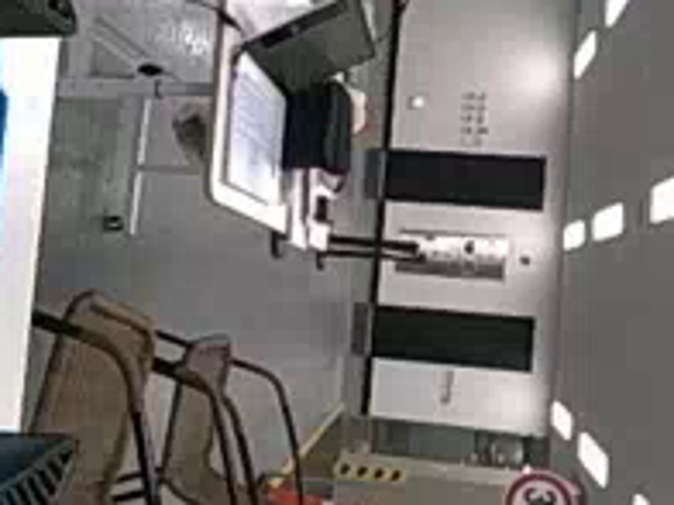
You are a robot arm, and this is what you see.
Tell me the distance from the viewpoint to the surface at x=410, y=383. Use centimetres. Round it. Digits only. 949
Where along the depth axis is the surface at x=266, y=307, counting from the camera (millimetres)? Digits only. 5025
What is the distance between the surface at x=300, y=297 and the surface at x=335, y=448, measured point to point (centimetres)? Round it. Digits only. 330
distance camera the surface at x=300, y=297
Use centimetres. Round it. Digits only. 623
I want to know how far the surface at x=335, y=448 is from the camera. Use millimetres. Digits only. 8878
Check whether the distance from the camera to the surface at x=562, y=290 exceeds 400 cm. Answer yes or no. yes
